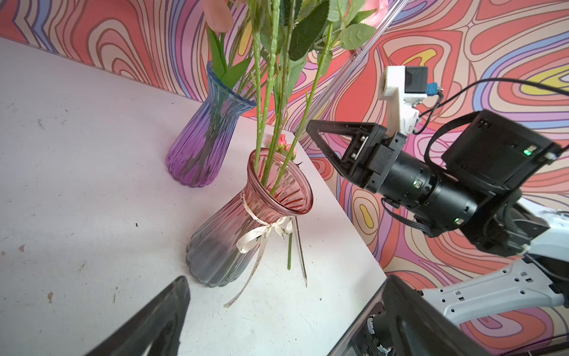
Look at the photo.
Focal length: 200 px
Question: Which way should the camera turn, right or left, for the purple vase at <196, 153> to leave the frame before whatever is at the centre of the current view does? Format: JSON
Answer: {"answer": "right"}

Question: Scanning the photo from top to bottom, do you reach the pink vase at <216, 262> before the purple vase at <196, 153>? Format: JSON
Answer: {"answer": "no"}

